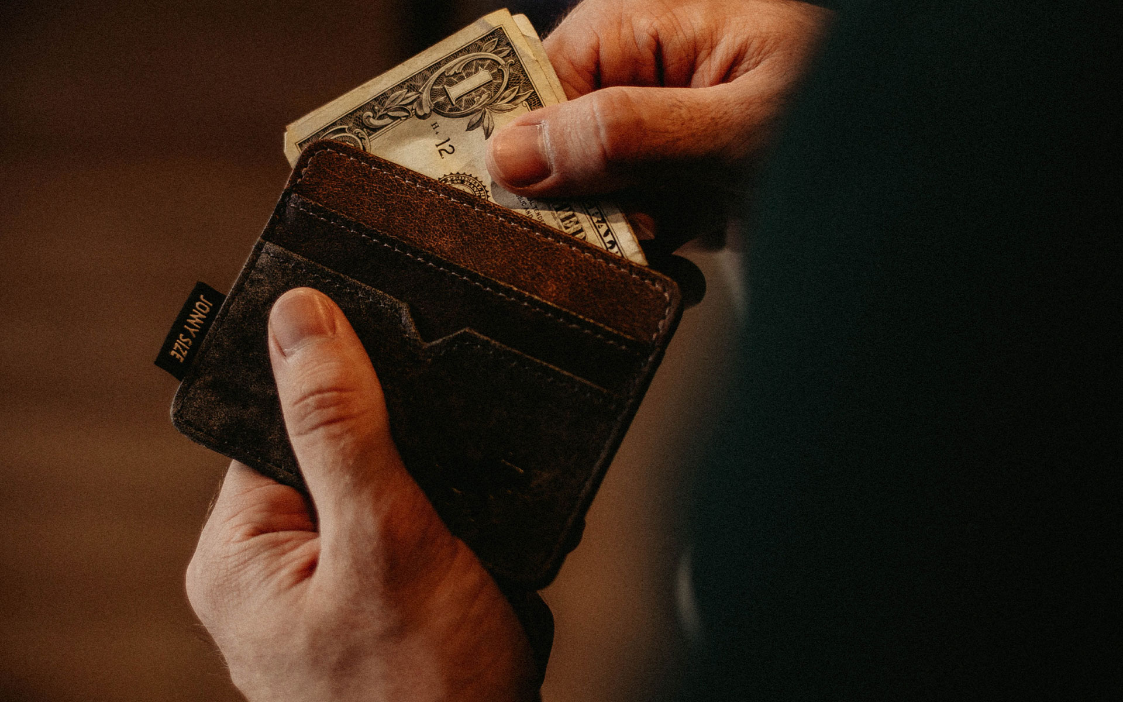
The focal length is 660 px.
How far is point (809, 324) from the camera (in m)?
0.24
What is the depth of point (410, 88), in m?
0.18
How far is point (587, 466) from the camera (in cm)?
15.0
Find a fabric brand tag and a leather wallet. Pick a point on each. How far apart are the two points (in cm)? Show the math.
Fabric brand tag: pixel (189, 330), depth ~ 16.2 cm
Leather wallet: pixel (446, 348), depth ~ 15.1 cm
Difference in the image plane ~ 6.6 cm
Depth difference = 16.2 - 15.1 = 1.1 cm
Distance = sqrt(difference in the image plane**2 + depth difference**2) = sqrt(6.6**2 + 1.1**2) = 6.7 cm
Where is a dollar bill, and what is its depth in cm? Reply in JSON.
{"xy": [463, 121], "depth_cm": 17.9}
